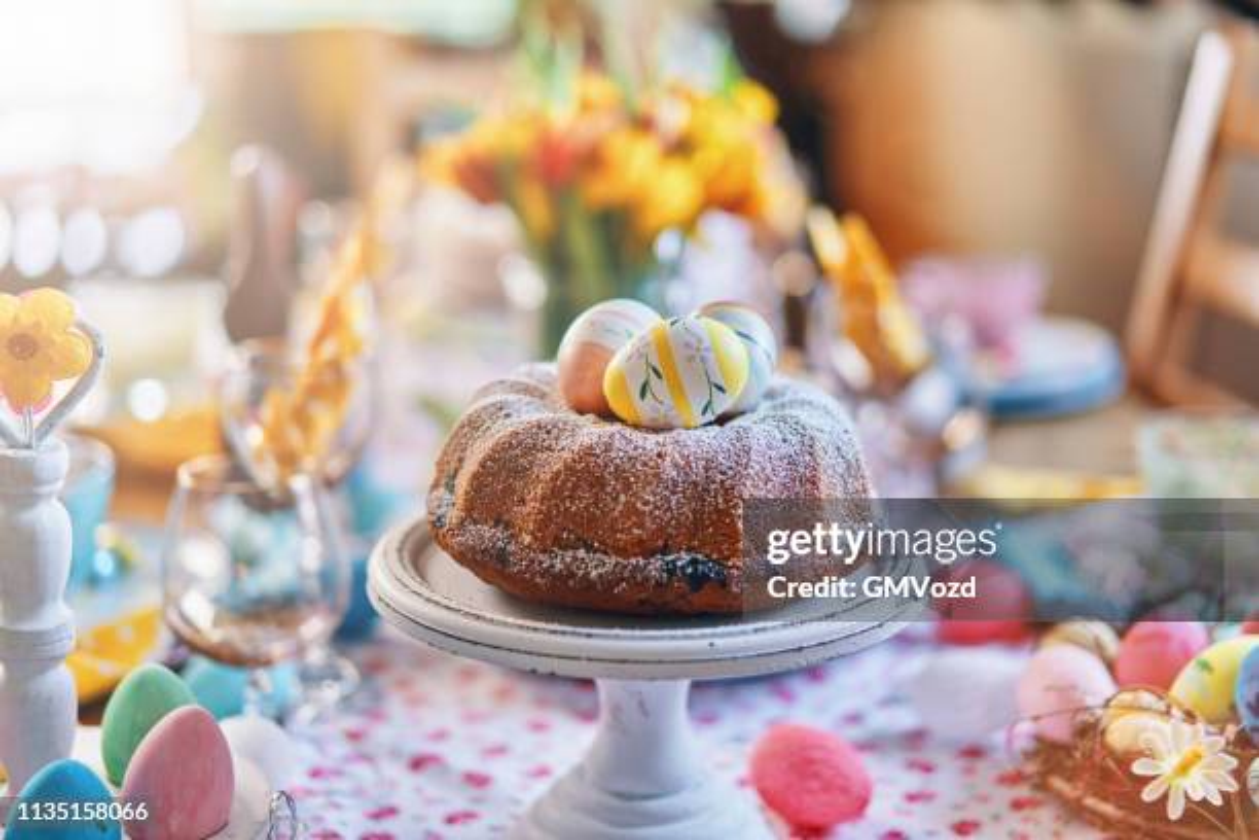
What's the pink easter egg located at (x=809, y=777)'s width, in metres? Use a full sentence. A grasp on the pink easter egg located at (x=809, y=777) requires a jaw opening of about 0.05 meters.
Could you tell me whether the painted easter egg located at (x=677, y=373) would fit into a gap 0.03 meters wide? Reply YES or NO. NO
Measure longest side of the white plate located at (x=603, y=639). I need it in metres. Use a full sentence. Tip to tip, the white plate located at (x=603, y=639) measures about 0.25 meters.
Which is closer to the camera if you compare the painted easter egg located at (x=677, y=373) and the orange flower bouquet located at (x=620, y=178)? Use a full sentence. Comparing the painted easter egg located at (x=677, y=373) with the orange flower bouquet located at (x=620, y=178), the nearer to the camera is the painted easter egg.
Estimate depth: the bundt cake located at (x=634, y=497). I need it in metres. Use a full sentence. The camera depth at the bundt cake located at (x=634, y=497) is 1.25 meters.
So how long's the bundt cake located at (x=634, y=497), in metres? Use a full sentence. The length of the bundt cake located at (x=634, y=497) is about 0.22 meters.
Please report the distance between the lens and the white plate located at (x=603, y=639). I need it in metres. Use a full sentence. The white plate located at (x=603, y=639) sits 1.22 meters from the camera.
